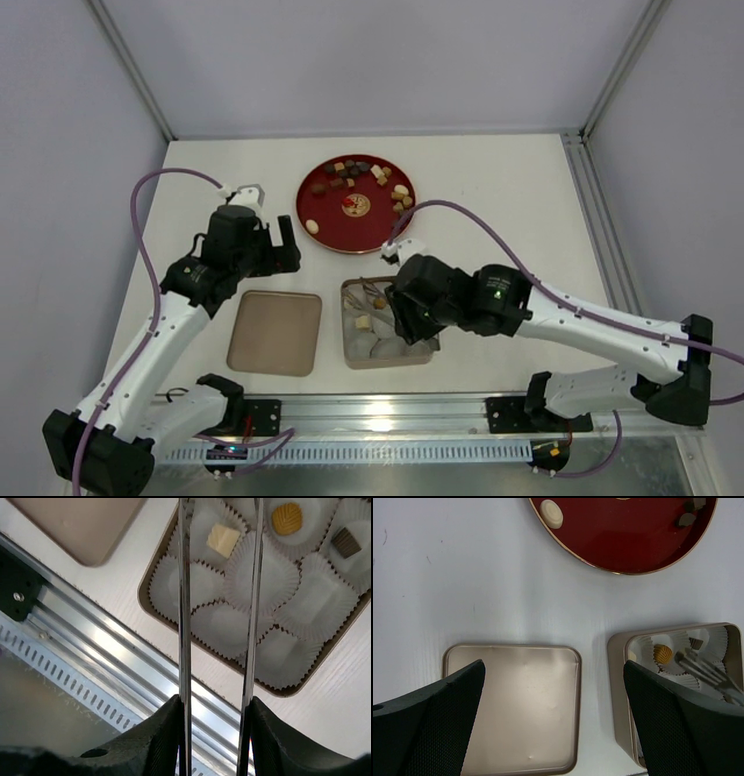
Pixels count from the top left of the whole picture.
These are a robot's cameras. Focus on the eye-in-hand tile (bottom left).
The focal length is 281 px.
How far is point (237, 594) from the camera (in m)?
0.281
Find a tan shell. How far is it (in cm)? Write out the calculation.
Pixel: (286, 518)
Edge pixels: (272, 519), (301, 519)
Apparent size = 301 - 272 = 29 px
Physical size ~ 2.7 cm
Depth = focal length * physical size / apparent size = 281 * 2.7 / 29 = 26.2 cm
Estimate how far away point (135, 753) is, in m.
0.075
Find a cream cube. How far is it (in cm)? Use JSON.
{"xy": [221, 538], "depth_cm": 26.6}
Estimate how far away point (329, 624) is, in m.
0.276
